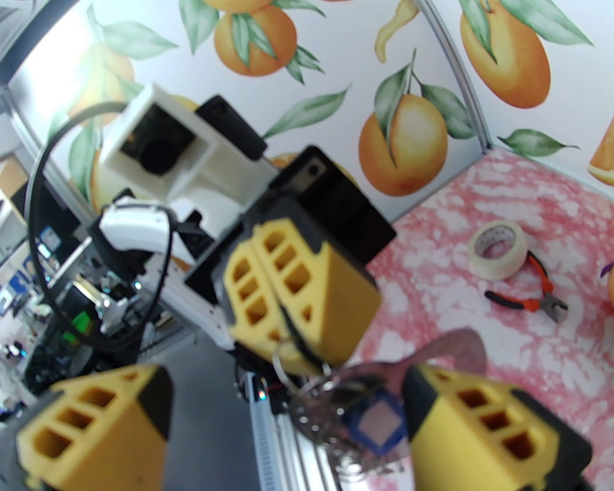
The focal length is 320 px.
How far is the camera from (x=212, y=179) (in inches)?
6.02

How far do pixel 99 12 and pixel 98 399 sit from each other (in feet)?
2.671

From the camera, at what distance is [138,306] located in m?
1.260

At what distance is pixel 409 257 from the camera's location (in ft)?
2.086

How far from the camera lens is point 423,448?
0.232 ft

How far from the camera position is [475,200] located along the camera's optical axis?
63.2 cm

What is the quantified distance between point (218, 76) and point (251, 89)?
0.082 metres

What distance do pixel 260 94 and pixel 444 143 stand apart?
510 mm

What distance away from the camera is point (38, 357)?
7.711 feet

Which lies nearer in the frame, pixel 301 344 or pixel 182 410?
pixel 301 344

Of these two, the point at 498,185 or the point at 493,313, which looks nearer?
the point at 493,313

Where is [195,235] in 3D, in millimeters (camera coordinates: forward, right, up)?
(284, -84, -3)

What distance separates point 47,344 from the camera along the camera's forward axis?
7.898 ft

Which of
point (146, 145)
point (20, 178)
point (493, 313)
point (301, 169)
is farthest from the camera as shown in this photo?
point (20, 178)

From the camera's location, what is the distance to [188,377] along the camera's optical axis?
741mm

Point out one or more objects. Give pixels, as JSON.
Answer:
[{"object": "blue key", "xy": [379, 422]}]

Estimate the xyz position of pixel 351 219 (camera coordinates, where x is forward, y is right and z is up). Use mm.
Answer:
(166, 33, 6)

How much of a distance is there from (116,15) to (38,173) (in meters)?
0.676
